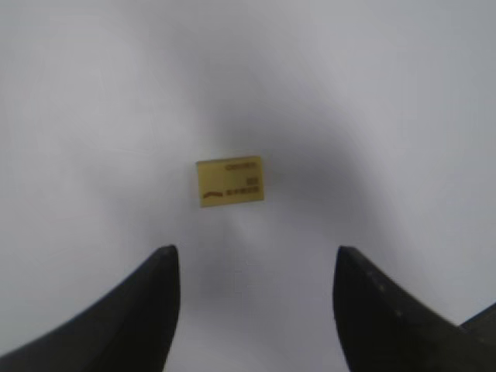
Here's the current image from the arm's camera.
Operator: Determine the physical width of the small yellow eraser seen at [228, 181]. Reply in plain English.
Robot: The width of the small yellow eraser seen at [228, 181] is 21 millimeters.
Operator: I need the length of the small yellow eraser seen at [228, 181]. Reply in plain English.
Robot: In real life, the small yellow eraser seen at [228, 181] is about 31 millimeters long.
